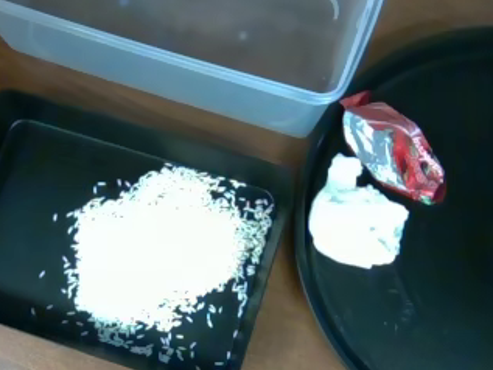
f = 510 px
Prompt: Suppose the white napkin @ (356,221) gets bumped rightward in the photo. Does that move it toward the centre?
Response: no

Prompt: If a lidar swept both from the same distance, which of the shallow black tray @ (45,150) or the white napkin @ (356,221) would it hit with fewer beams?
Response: the white napkin

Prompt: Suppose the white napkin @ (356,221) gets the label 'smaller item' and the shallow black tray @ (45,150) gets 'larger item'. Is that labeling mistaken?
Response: no

